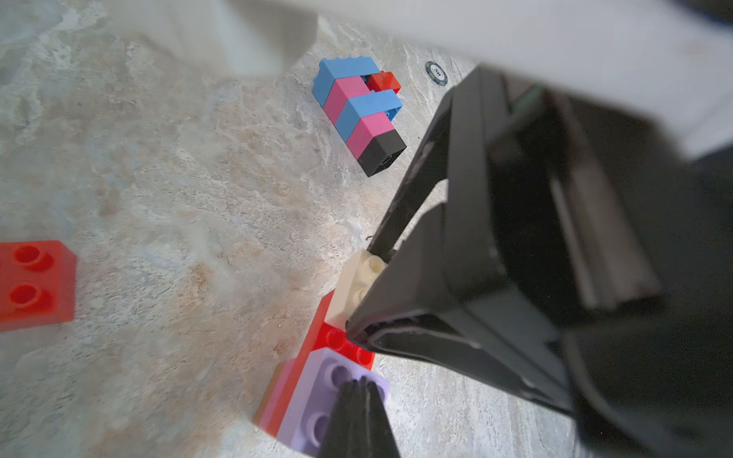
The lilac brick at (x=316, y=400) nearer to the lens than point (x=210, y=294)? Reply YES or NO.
YES

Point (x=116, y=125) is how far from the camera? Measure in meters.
Looking through the camera, point (x=116, y=125) is about 0.171 m away.

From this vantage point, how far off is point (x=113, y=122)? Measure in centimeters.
In camera coordinates, point (x=113, y=122) has a depth of 17.1 cm.

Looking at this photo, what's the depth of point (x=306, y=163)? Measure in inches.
Looking through the camera, point (x=306, y=163) is about 9.2 in away.

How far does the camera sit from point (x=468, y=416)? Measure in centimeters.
Point (x=468, y=416) has a depth from the camera of 22.1 cm.

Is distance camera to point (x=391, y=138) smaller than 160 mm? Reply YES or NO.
NO

